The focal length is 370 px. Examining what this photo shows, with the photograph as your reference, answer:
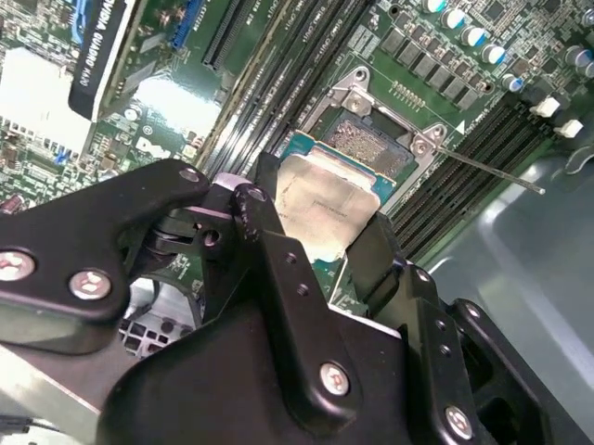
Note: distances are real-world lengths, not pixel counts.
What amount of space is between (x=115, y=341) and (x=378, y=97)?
0.177 metres

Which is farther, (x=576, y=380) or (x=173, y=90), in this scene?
(x=173, y=90)

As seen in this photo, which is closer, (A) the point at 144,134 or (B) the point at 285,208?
(B) the point at 285,208

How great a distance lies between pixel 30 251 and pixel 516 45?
0.725ft

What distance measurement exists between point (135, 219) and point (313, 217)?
0.081 metres

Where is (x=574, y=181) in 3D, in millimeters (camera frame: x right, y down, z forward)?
(152, -21, 199)

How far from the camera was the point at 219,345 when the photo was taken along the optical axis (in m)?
0.067

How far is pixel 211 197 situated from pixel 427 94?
0.464 ft

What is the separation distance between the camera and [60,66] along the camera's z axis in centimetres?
18.4

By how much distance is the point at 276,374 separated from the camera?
68 millimetres

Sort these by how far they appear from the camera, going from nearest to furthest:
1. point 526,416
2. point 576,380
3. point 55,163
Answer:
point 526,416 < point 576,380 < point 55,163

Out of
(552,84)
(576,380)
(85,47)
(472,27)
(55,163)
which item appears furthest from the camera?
(55,163)

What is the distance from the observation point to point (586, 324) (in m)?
0.162

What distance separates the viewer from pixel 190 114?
20.2cm

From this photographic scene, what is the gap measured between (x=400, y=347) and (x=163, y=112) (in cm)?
17.4

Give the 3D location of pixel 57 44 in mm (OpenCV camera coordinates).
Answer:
(-119, -88, 182)

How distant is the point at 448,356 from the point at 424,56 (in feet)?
0.494

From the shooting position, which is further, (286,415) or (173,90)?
(173,90)

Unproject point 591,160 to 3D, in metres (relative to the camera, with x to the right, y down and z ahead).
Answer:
(0.158, -0.032, 0.194)

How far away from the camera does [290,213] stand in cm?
14.9

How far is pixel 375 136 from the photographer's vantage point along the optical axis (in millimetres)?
205

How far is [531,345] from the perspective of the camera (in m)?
0.175

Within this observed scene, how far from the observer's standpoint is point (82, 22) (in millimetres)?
165
